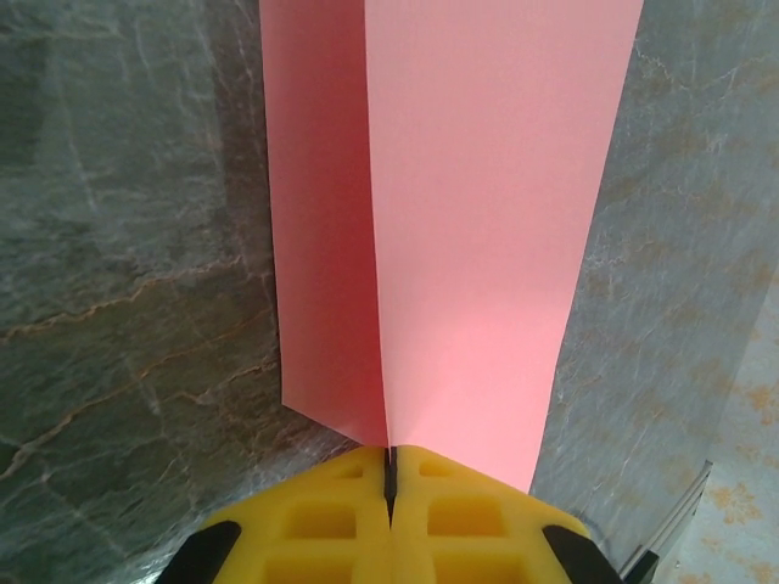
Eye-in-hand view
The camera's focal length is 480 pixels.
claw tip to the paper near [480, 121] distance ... 0.075 m.
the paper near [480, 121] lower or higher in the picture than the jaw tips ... Higher.
